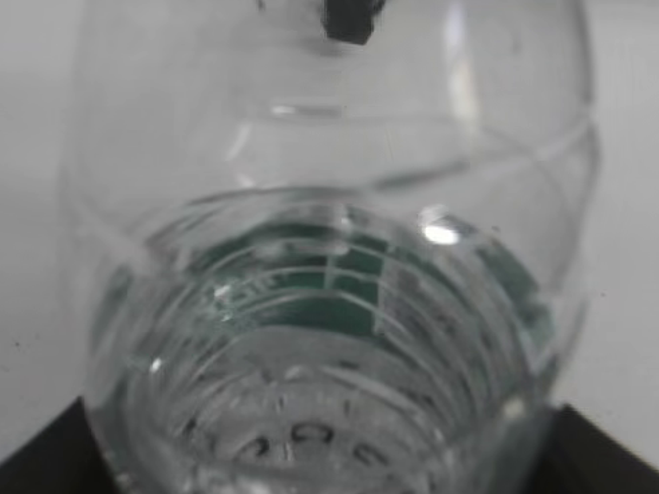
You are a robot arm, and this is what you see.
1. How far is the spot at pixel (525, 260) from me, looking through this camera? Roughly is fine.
About 23 cm from the camera.
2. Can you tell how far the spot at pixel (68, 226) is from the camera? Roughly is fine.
24 cm or so.
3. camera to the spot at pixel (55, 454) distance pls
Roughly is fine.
The depth is 8 cm.
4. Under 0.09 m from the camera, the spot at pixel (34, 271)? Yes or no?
No.
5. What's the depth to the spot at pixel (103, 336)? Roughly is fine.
Roughly 20 cm.
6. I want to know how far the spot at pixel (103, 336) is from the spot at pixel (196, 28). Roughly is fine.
Roughly 22 cm.
